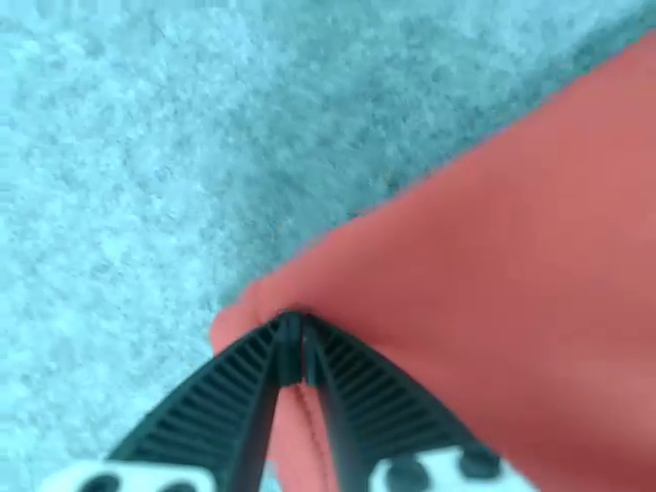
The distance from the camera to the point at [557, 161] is 12.2 cm.
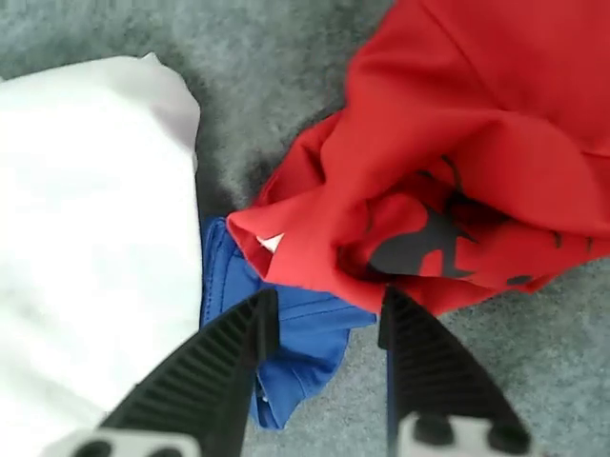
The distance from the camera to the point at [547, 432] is 25.1 cm.
